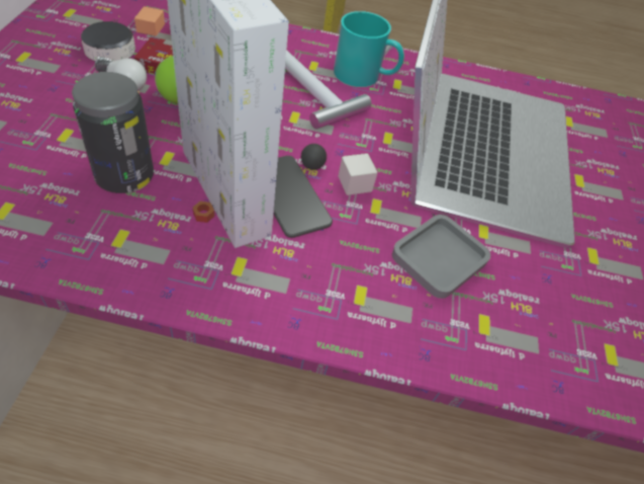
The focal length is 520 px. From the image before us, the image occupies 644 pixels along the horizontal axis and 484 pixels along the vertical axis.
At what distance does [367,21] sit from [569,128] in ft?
1.335

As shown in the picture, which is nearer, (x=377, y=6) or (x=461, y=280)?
(x=461, y=280)

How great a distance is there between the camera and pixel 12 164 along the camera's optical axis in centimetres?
72.0

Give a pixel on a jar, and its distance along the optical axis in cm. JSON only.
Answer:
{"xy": [113, 131], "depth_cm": 62.3}

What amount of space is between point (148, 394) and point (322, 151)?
0.857 m

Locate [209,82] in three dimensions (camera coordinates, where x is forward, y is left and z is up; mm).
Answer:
(550, 119, 169)

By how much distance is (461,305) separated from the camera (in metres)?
0.668

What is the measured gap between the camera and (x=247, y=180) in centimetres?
59.3

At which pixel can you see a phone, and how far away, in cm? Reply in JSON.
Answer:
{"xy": [297, 202], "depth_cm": 73.2}

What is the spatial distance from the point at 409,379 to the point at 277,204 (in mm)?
294

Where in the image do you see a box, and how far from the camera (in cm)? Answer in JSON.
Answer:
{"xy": [226, 80], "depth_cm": 49.9}

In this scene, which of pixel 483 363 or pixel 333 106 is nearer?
pixel 483 363

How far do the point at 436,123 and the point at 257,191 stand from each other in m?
0.401

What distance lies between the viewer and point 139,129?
2.130 ft

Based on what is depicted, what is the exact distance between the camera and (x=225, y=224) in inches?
26.83

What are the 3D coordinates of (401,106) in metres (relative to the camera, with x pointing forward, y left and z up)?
(0.916, -0.140, 0.237)

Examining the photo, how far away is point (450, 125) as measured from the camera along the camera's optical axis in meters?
0.879

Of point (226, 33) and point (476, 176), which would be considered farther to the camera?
point (476, 176)

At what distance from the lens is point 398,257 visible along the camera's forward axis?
68.8cm

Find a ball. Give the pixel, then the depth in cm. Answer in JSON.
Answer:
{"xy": [313, 156], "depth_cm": 75.8}

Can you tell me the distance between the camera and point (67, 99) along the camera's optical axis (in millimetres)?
819
